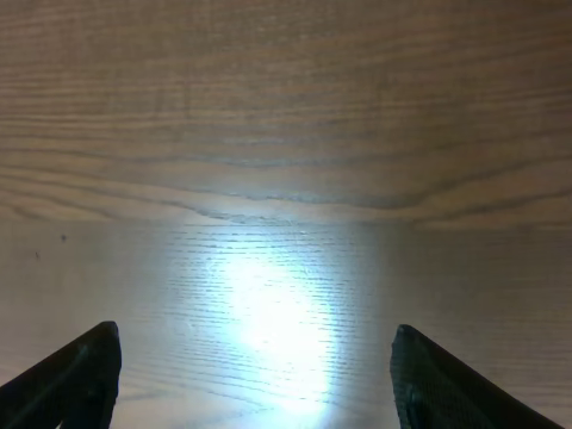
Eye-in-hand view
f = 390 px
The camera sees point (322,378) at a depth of 34.1 centimeters.
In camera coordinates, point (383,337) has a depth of 32.0 centimeters.
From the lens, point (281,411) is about 35.9 centimeters away.
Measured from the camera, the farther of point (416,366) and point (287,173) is point (287,173).
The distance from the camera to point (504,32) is 24.6 centimeters.
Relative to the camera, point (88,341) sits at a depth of 8.0 centimeters.
